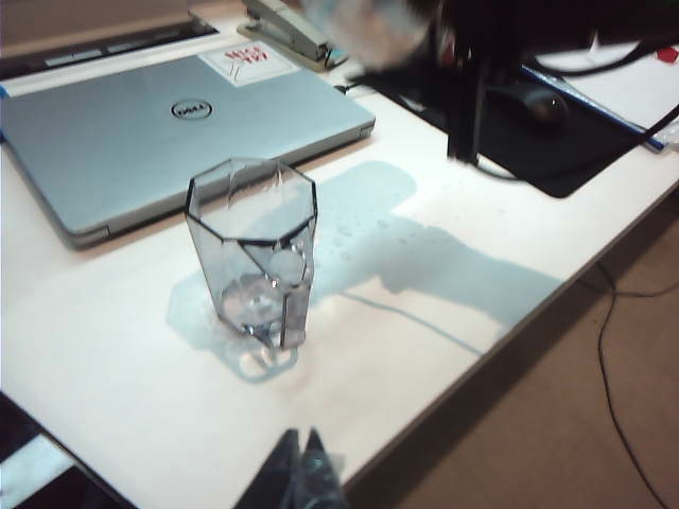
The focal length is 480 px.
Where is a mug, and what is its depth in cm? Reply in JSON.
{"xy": [256, 248], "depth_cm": 26.3}
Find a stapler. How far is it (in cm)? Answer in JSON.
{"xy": [285, 27], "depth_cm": 63.2}
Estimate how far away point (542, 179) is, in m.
0.509
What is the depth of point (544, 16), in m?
0.257
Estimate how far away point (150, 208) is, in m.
0.396
